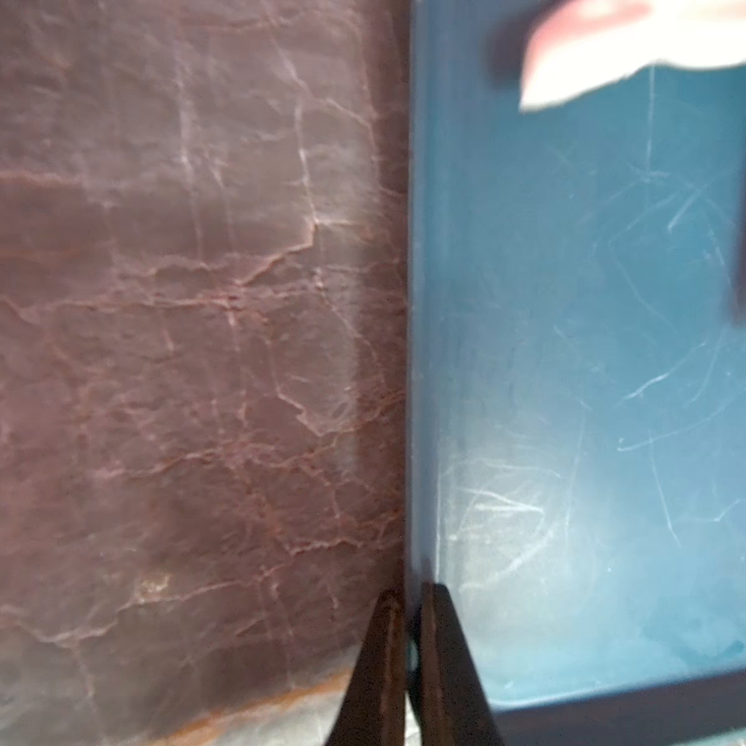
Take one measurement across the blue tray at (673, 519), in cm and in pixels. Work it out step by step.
Actual size ~ 14.3 cm
Opposite edges: (711, 73), (711, 674)
Size in the image = 674 - 73 = 601 px
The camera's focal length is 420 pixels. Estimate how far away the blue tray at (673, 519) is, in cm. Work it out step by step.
Depth = focal length * actual size / size in the image = 420 * 14.3 / 601 = 10.0 cm
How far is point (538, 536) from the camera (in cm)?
10.0
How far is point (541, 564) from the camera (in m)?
0.101
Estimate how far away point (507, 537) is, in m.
0.098
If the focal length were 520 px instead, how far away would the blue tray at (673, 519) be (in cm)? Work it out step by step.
Depth = focal length * actual size / size in the image = 520 * 14.3 / 601 = 12.4 cm
